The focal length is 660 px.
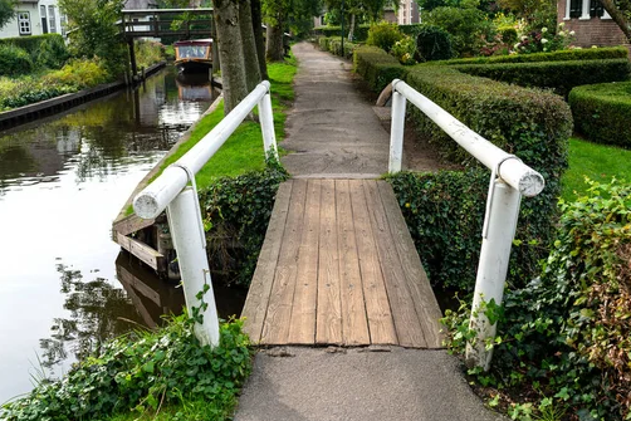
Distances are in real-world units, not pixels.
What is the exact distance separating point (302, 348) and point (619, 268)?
1686 millimetres

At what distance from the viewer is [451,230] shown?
23.6 feet

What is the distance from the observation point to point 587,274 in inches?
111

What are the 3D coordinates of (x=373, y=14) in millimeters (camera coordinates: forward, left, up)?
(37325, -3285, 11012)

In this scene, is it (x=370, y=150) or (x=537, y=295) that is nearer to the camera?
(x=537, y=295)

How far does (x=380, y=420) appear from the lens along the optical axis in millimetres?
2910

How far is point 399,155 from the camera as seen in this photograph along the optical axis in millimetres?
7491

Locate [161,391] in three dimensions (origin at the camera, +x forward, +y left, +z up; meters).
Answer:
(3.16, 0.73, -0.86)

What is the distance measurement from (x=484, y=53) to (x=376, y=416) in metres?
21.6

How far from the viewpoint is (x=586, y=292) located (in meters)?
2.76

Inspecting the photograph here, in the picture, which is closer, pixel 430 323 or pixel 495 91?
pixel 430 323

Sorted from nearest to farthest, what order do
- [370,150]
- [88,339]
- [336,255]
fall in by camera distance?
1. [336,255]
2. [88,339]
3. [370,150]

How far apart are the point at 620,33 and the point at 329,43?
82.1ft

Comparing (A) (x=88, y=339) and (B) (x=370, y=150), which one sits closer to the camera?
(A) (x=88, y=339)

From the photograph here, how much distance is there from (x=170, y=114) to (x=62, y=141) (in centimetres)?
574

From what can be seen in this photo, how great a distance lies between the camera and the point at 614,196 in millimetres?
3157

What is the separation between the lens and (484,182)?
719 centimetres

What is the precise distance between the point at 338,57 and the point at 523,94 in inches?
1232

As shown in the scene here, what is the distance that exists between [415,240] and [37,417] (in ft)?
15.2

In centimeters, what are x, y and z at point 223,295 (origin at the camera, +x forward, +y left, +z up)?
(765, 106, -98)

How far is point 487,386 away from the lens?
10.4ft

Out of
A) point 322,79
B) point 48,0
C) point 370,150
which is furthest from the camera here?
point 48,0

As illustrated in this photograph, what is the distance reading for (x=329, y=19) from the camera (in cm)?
6195
